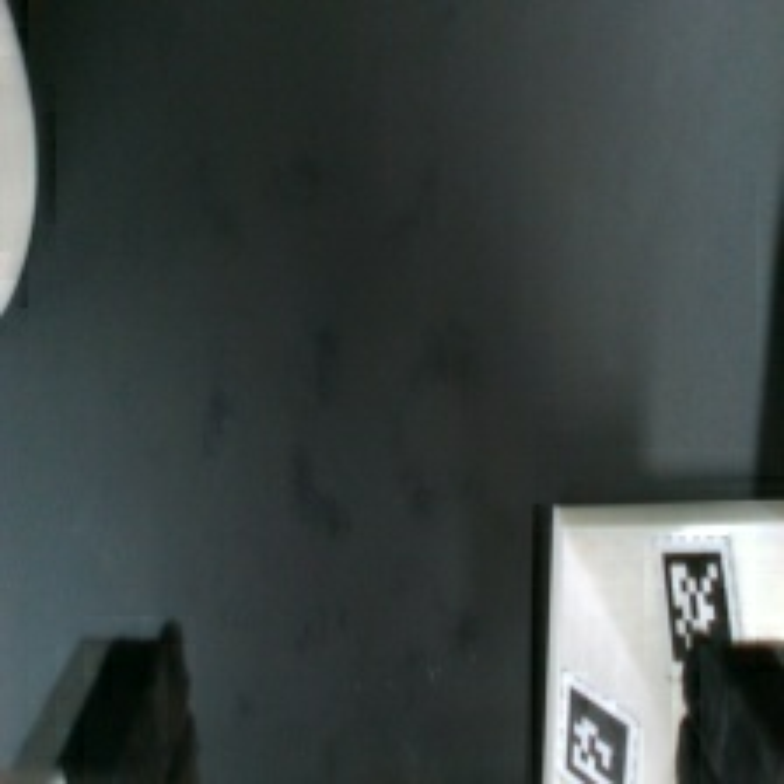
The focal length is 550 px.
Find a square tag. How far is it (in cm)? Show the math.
Pixel: (596, 740)
Opposite edges: (562, 727), (639, 731)
Span in the image = √((639 - 562)² + (731 - 727)²) = 77 px
Actual span ≈ 2.6 cm
Distance from the camera = focal length · actual span / span in the image = 550 · 2.6 / 77 = 18.6 cm
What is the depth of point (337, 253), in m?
0.18
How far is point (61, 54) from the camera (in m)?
0.17
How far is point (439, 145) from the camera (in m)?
0.17
